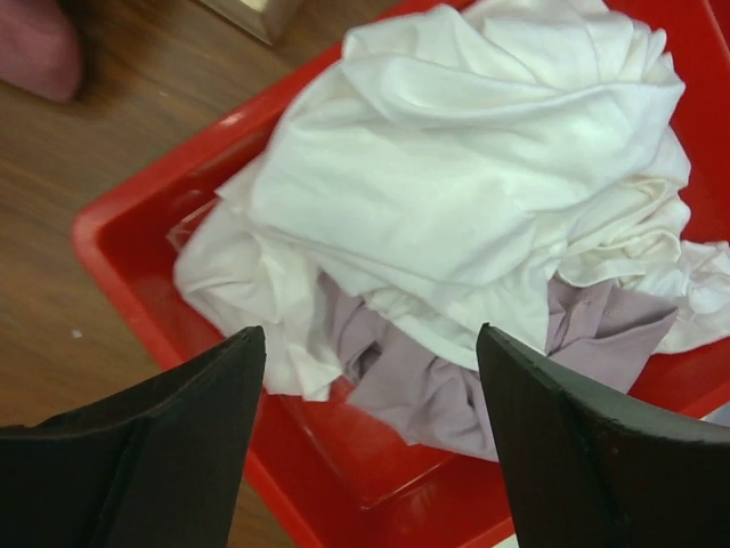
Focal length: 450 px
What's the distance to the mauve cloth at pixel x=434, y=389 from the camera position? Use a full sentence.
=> The distance between the lens and the mauve cloth at pixel x=434, y=389 is 25.9 centimetres.
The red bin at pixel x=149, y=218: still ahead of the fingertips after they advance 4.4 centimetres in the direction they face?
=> Yes.
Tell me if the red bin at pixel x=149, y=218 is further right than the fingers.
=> No.
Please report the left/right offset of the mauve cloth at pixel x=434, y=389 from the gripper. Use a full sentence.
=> Measured sideways from the fingers, the position of the mauve cloth at pixel x=434, y=389 is 3.6 centimetres right.
